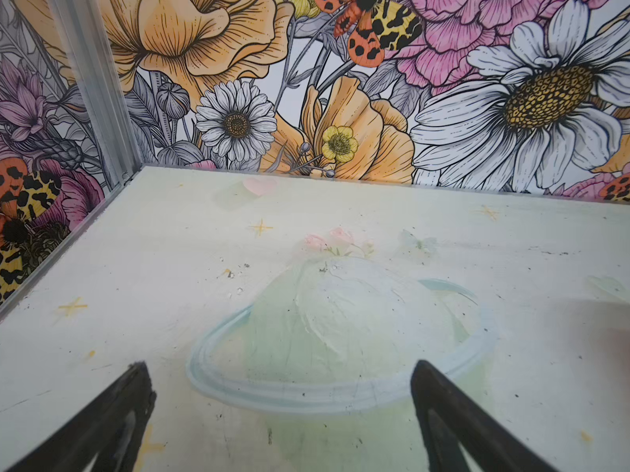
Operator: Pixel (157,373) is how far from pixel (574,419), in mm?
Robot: 307 millimetres
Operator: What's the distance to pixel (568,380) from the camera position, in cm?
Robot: 24.2 centimetres
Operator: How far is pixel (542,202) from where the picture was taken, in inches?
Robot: 18.0 inches
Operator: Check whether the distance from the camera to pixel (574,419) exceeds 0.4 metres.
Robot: No
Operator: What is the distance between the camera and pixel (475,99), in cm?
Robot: 40.9 centimetres
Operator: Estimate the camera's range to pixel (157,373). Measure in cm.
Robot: 18.9 centimetres
